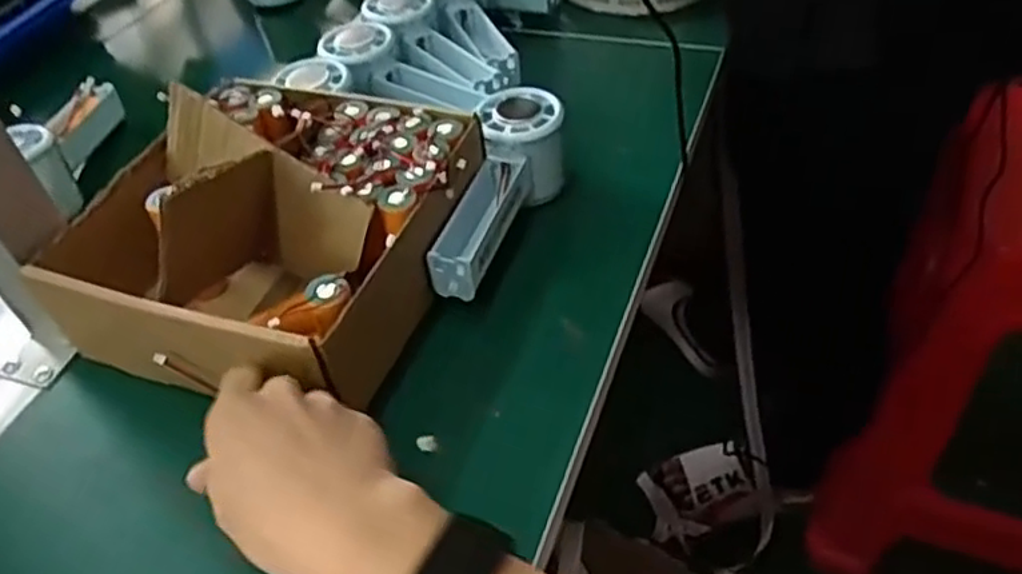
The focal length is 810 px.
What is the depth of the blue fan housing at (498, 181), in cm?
49.8
